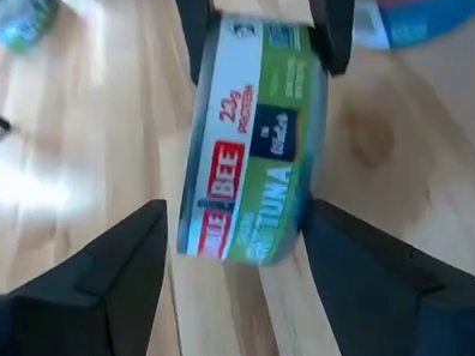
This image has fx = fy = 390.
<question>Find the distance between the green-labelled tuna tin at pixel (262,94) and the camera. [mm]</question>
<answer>About 98 mm</answer>
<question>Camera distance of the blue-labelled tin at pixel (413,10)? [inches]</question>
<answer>About 6.1 in</answer>
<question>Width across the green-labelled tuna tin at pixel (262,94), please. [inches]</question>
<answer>About 1.3 in</answer>
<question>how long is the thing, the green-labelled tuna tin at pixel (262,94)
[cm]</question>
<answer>About 6.8 cm</answer>
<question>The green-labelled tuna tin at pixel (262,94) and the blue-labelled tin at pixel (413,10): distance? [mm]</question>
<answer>About 100 mm</answer>
